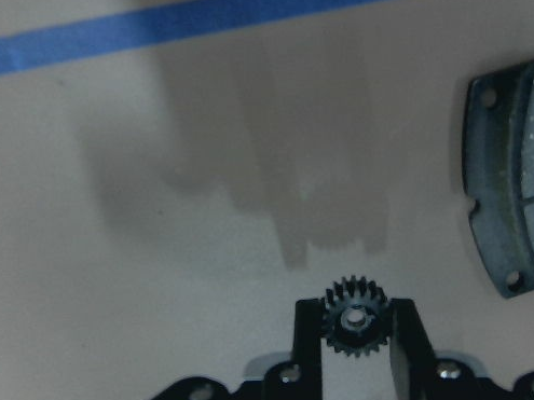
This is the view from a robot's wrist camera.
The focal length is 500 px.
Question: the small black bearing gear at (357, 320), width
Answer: approximately 0.8 in

